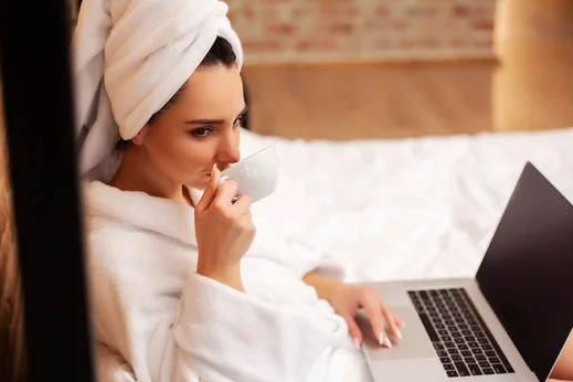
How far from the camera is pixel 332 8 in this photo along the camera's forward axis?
391 centimetres

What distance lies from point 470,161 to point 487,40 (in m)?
2.18

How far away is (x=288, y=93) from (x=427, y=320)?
2.42m

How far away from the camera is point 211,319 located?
100 centimetres

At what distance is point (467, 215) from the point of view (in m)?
1.80

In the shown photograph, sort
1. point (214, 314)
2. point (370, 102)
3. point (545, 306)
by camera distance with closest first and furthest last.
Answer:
1. point (214, 314)
2. point (545, 306)
3. point (370, 102)

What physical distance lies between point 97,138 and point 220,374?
15.7 inches

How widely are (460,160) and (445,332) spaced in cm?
81

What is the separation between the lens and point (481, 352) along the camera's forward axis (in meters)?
1.25

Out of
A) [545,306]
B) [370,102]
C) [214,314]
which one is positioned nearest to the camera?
[214,314]

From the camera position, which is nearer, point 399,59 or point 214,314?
point 214,314

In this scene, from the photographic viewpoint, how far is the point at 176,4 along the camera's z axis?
1.01 meters

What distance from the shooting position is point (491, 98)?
3.55 meters

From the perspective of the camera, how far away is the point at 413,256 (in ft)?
5.45

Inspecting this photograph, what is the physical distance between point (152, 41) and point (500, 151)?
50.7 inches

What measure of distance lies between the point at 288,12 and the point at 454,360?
294 centimetres

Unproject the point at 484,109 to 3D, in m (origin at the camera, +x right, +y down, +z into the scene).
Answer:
(0.89, -0.37, 3.44)

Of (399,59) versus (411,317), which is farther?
(399,59)

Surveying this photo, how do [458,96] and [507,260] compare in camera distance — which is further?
[458,96]

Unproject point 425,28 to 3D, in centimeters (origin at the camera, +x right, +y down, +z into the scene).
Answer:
(72, -85, 397)

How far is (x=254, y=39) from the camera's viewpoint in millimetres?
3933

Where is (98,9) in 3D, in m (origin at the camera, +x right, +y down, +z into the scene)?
(-0.26, -0.25, 1.06)

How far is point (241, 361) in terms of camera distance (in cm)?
101
